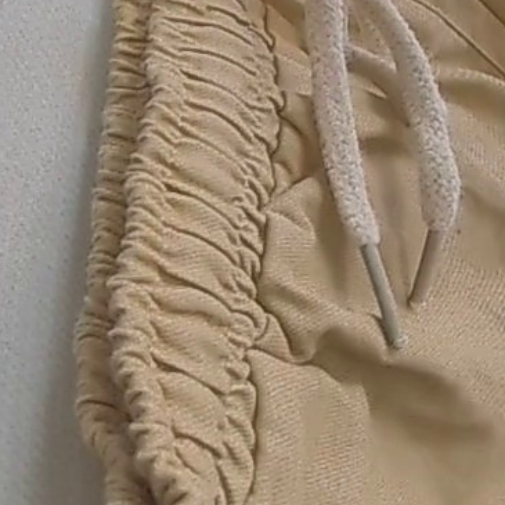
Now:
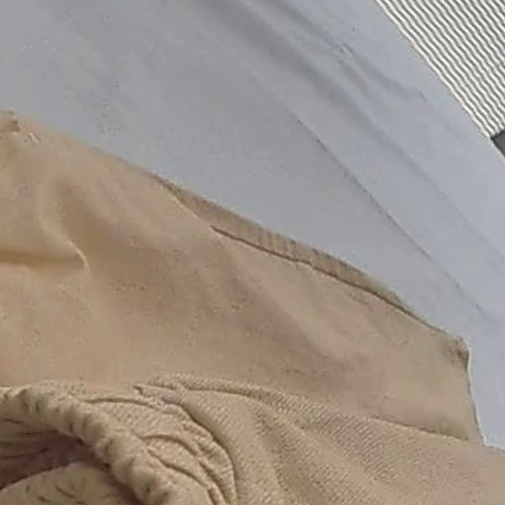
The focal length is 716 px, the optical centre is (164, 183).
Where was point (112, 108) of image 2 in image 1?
out of view
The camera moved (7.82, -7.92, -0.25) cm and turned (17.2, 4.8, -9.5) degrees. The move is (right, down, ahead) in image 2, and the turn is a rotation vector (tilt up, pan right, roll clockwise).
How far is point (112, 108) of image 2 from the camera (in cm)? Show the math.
Same point in image 1: out of view, so can't triangulate
Estimated depth ≈ 36.7 cm
